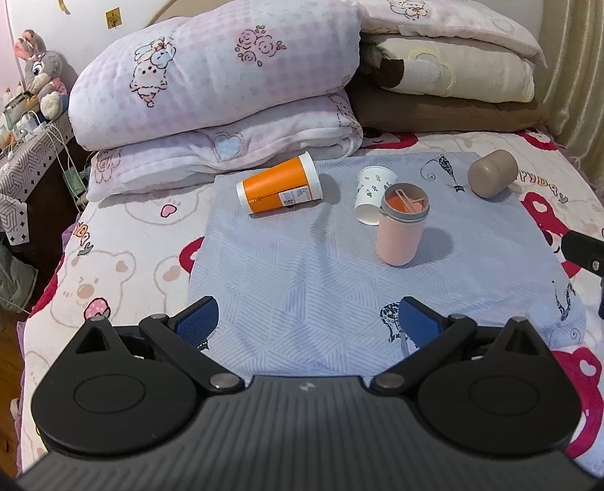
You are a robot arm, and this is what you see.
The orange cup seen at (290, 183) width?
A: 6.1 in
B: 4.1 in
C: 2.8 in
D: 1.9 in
C
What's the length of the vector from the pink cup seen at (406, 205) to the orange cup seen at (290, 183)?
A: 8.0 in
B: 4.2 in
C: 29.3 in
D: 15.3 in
A
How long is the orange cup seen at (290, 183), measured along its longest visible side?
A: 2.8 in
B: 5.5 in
B
